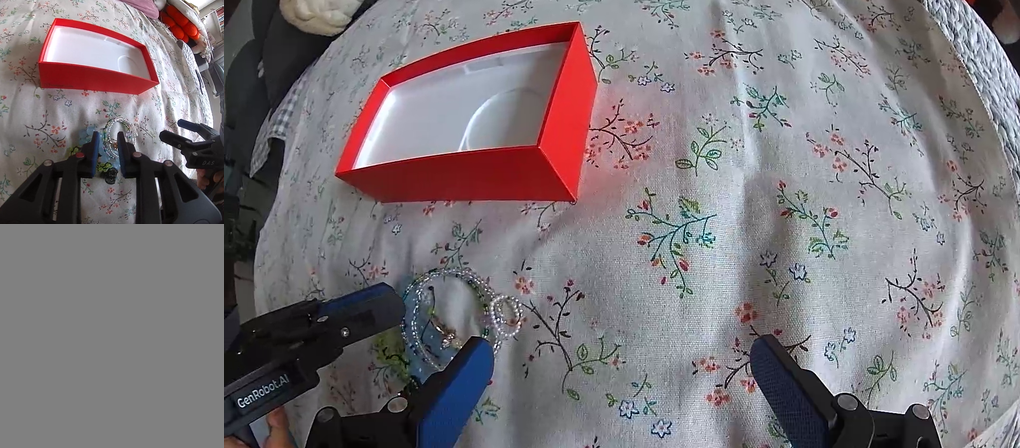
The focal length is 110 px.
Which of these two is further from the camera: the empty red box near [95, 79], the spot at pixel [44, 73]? the empty red box near [95, 79]
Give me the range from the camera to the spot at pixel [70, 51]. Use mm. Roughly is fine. roughly 115 mm
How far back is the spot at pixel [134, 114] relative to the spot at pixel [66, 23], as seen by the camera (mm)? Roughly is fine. roughly 82 mm
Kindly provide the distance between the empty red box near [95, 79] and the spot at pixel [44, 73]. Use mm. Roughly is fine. roughly 62 mm
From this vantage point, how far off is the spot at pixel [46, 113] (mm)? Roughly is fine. roughly 114 mm
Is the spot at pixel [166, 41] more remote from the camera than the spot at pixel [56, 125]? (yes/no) yes
